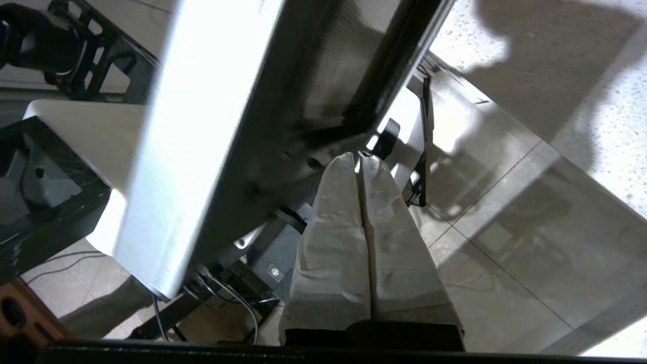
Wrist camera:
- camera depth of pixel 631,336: 0.324 m.
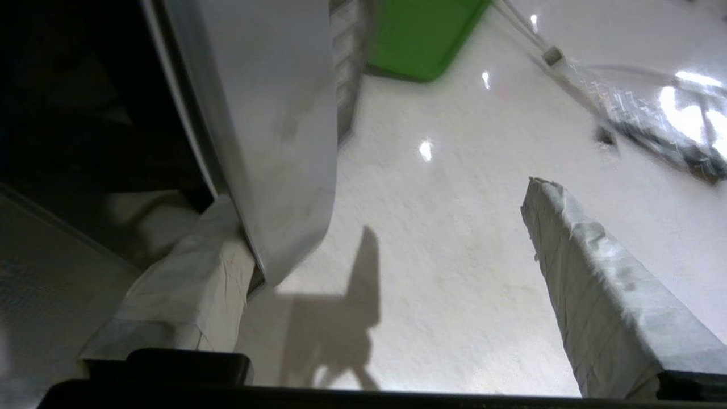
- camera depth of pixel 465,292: 0.285 m.
